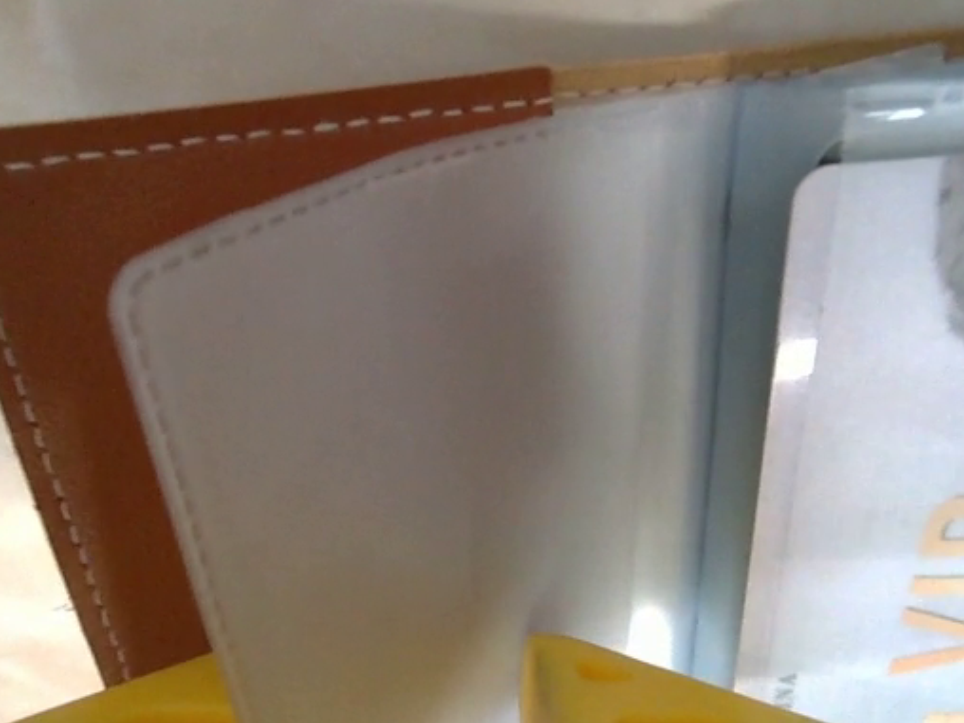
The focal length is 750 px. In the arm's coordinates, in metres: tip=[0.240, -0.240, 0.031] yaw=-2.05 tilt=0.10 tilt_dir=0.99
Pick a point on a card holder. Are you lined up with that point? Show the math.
Card holder: pixel (31, 353)
Spot straight below the gripper: (422, 667)
Offset right in the picture ≈ -0.036 m
Offset up in the picture ≈ 0.046 m
Picture right, in the arm's axes = (cos(yaw), sin(yaw)) = (cos(-2.05), sin(-2.05)) = (-0.461, -0.887)
Picture up, in the arm's axes = (-sin(yaw), cos(yaw)) = (0.887, -0.461)
Move = offset right × picture right + offset up × picture up = -0.036 × (-0.461, -0.887) + 0.046 × (0.887, -0.461) = (0.057, 0.011) m
Goal = tip + move = (0.240, -0.240) + (0.057, 0.011) = (0.297, -0.229) m
Distance to move = √(0.057² + 0.011²) = 0.058 m
Lined up (within 0.02 m)? 0.058 ≥ 0.02, so no
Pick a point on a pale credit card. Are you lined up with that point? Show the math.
Pale credit card: pixel (892, 503)
Spot straight below the gripper: (422, 667)
Offset right in the picture ≈ 0.051 m
Offset up in the picture ≈ 0.025 m
Picture right, in the arm's axes = (cos(yaw), sin(yaw)) = (cos(-2.05), sin(-2.05)) = (-0.461, -0.887)
Picture up, in the arm's axes = (-sin(yaw), cos(yaw)) = (0.887, -0.461)
Move = offset right × picture right + offset up × picture up = 0.051 × (-0.461, -0.887) + 0.025 × (0.887, -0.461) = (-0.001, -0.057) m
Goal = tip + move = (0.240, -0.240) + (-0.001, -0.057) = (0.239, -0.297) m
Distance to move = √((-0.001)² + (-0.057)²) = 0.057 m
Lined up (within 0.02 m)? 0.057 ≥ 0.02, so no
